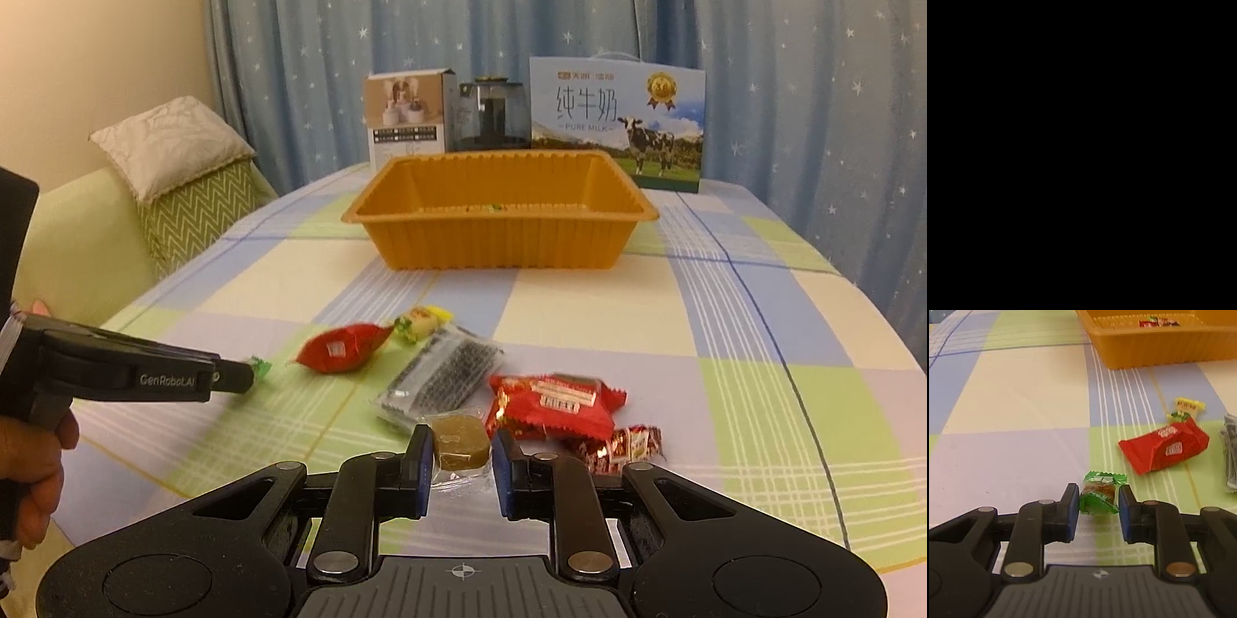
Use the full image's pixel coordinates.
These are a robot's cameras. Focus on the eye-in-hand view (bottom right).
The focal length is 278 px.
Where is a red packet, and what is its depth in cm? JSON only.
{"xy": [1163, 447], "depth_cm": 20.4}
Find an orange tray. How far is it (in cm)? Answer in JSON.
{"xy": [1181, 347], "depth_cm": 31.6}
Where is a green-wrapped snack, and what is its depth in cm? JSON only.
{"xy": [1102, 492], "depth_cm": 15.7}
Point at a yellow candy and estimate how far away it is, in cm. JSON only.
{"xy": [1187, 406], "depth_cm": 25.7}
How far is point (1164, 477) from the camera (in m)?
0.209
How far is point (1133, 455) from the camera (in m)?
0.211
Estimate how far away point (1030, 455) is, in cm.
22.4
